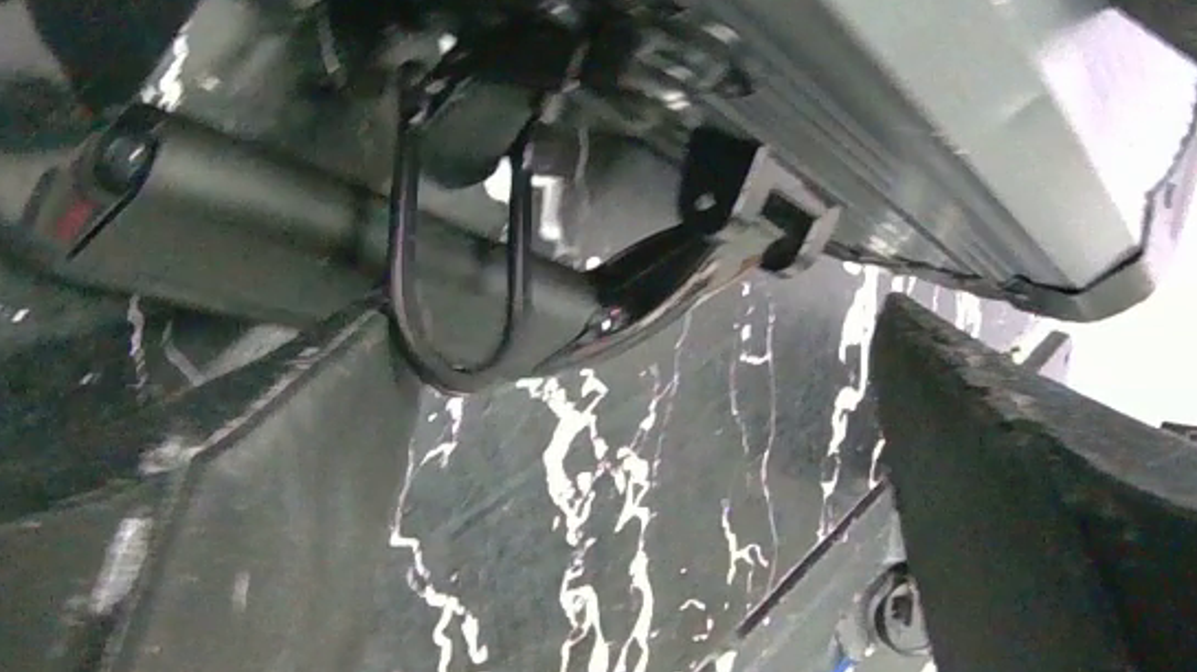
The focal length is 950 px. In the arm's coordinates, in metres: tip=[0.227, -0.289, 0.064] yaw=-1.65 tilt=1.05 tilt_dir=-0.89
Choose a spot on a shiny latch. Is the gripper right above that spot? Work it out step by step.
Shiny latch: at (708, 253)
Going straight down, the gripper lands at: (532, 282)
Error right in the picture ≈ 0.031 m
Error up in the picture ≈ 0.000 m
Picture right, in the arm's axes = (cos(yaw), sin(yaw)) = (cos(-1.65), sin(-1.65)) = (-0.079, -0.997)
Picture up, in the arm's axes = (-sin(yaw), cos(yaw)) = (0.997, -0.079)
Move = error right × picture right + error up × picture up = 0.031 × (-0.079, -0.997) + 0.000 × (0.997, -0.079) = (-0.002, -0.031) m
Goal = tip + move = (0.227, -0.289) + (-0.002, -0.031) = (0.225, -0.320) m
Distance to move = √((-0.002)² + (-0.031)²) = 0.031 m
Lined up (within 0.02 m)? 0.031 ≥ 0.02, so no
